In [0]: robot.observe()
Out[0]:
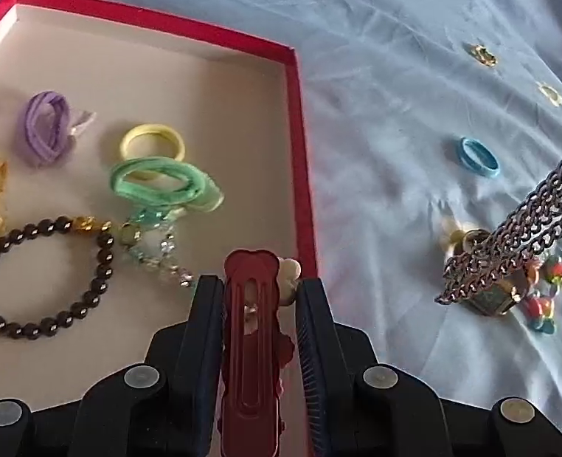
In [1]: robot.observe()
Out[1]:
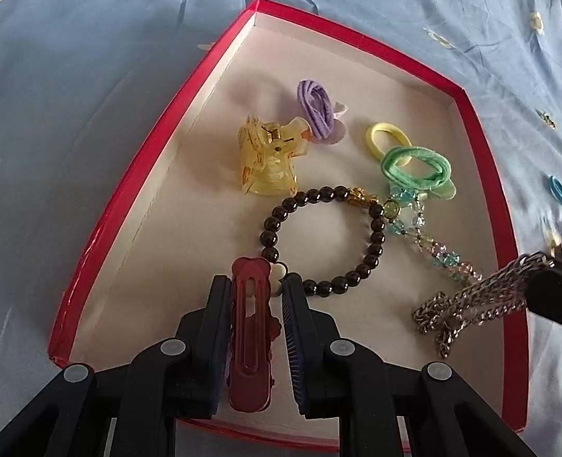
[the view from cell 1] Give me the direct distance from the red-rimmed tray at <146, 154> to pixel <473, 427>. 14.3cm
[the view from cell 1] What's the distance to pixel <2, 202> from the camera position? 11.9cm
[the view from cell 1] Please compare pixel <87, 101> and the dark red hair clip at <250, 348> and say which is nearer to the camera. the dark red hair clip at <250, 348>
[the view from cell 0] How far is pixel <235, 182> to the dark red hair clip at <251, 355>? 15.4cm
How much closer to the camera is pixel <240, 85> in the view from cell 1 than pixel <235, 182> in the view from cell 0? 5.8cm
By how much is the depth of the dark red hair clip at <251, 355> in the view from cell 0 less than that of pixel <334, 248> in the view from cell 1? 4.5cm
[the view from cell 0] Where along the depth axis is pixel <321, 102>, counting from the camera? 32.0cm
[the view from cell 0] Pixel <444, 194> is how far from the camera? 30.6cm
